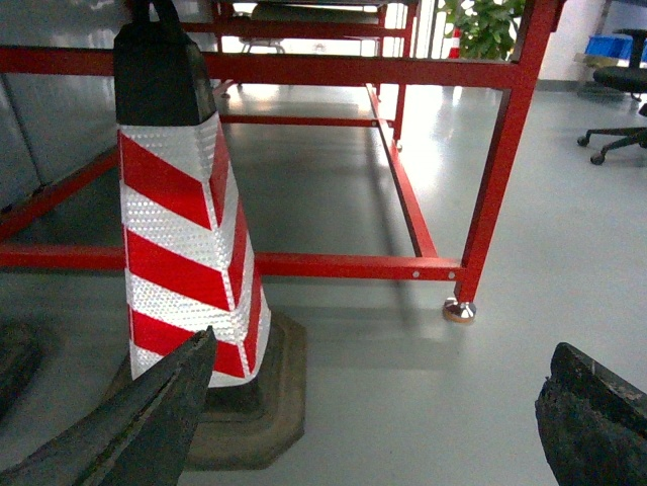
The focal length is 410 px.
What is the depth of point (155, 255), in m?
0.564
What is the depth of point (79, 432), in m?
0.067
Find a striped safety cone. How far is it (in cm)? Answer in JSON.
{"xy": [192, 273], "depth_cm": 57.8}
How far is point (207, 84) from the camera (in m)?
0.523
